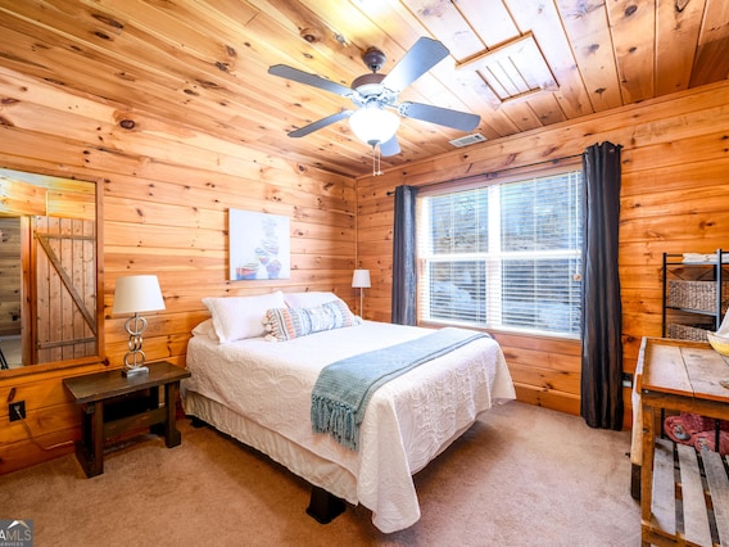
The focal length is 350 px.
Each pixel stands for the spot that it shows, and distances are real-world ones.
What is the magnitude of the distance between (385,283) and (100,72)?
3145 millimetres

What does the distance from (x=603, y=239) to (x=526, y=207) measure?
74 cm

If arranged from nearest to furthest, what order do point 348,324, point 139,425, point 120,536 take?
point 120,536 → point 139,425 → point 348,324

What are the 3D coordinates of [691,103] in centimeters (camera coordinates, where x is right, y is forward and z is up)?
(231, 250, 120)

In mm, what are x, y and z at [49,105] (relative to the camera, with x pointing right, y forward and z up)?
(-2087, 2313, 1110)

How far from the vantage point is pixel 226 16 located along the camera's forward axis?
5.61 ft

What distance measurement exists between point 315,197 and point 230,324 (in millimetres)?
1920

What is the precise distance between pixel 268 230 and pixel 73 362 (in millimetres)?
1881

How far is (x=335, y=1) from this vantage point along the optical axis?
63.4 inches

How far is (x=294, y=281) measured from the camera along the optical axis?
3.88 m

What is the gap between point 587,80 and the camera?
7.71ft

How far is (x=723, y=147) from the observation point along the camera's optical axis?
241 cm

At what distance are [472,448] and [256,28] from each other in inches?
113

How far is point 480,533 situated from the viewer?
1673mm

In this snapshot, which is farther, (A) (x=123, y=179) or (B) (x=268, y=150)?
(B) (x=268, y=150)

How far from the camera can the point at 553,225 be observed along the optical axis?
3151 millimetres

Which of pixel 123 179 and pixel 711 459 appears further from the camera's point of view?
pixel 123 179

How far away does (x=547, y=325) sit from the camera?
3.18 metres

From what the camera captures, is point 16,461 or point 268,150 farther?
point 268,150

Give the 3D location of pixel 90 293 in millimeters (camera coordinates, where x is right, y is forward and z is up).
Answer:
(-1942, 2476, -141)

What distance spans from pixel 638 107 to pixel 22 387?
15.5ft

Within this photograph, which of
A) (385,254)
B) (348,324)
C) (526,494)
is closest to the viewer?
(526,494)

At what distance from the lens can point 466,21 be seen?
177 centimetres
